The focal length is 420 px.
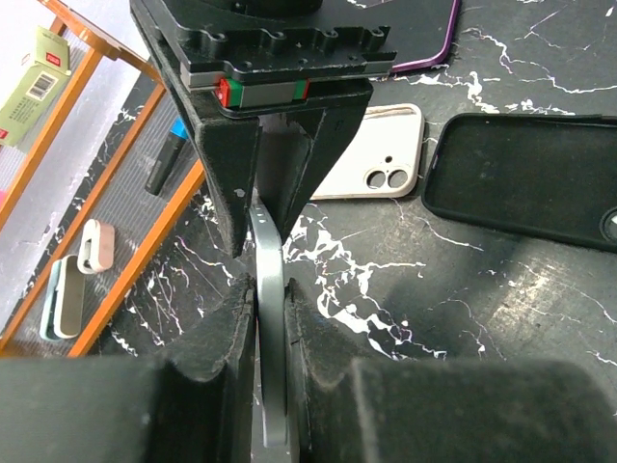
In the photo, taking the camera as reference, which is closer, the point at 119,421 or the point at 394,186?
the point at 119,421

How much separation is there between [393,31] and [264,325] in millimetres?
328

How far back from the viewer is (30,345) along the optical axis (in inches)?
22.56

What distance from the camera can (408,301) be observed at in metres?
0.299

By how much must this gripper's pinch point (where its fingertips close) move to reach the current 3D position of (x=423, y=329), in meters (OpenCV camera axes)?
(0.091, 0.047, 0.140)

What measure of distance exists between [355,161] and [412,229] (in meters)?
0.078

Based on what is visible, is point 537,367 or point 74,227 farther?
point 74,227

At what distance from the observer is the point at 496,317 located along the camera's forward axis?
0.874 feet

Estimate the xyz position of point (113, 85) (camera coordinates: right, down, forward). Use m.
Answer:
(-0.303, -0.227, 0.624)

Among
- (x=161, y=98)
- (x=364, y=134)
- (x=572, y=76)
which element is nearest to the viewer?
(x=572, y=76)

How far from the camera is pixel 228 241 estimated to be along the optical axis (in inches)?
7.02

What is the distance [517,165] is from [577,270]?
76 mm

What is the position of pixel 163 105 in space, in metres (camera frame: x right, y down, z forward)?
(-0.187, -0.162, 0.524)

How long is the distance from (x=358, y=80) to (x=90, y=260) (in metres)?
0.433

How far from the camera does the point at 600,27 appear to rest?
0.281 metres

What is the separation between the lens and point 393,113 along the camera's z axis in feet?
1.127

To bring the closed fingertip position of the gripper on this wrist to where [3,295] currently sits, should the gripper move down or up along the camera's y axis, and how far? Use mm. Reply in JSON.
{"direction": "down", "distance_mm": 88}

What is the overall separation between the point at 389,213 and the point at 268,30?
21.5cm

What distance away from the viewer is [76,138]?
0.629 metres

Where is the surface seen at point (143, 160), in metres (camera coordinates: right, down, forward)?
(-0.213, -0.091, 0.521)

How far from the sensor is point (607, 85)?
27.0cm

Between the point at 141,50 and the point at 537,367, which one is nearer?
the point at 537,367

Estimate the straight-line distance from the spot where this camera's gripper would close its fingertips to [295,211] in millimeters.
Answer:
48

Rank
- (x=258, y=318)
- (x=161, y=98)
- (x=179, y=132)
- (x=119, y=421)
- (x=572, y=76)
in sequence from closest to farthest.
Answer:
(x=119, y=421) → (x=258, y=318) → (x=572, y=76) → (x=179, y=132) → (x=161, y=98)

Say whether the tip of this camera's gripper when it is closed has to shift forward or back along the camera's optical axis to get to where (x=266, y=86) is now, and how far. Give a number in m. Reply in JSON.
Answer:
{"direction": "back", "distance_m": 0.019}

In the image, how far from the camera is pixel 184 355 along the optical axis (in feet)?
0.247
